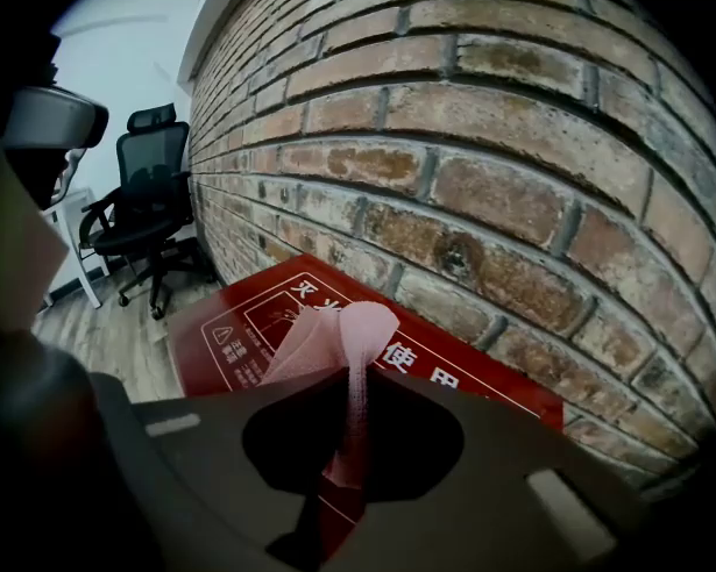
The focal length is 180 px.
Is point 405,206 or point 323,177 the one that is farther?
point 323,177

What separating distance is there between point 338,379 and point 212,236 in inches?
41.93

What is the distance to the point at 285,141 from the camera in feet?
0.698

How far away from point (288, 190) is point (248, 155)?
7.21 inches

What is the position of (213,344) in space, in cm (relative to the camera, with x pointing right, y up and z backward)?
(-11.7, -4.8, -11.6)

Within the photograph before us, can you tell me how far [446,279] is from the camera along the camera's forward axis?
15.6cm

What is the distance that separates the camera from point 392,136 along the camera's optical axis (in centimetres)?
13.3

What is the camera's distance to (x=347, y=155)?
168 mm

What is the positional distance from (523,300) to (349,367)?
151 mm

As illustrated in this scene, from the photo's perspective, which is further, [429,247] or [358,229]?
[358,229]

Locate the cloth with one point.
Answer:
(342,341)

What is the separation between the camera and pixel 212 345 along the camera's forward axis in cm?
11.5

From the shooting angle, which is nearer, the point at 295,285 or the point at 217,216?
the point at 295,285

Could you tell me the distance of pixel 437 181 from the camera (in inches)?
5.07

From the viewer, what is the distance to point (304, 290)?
181 millimetres

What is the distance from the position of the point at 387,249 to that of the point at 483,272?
0.320 ft

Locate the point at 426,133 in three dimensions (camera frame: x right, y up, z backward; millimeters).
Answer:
(58, 130, -115)

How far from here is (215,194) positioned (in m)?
0.516
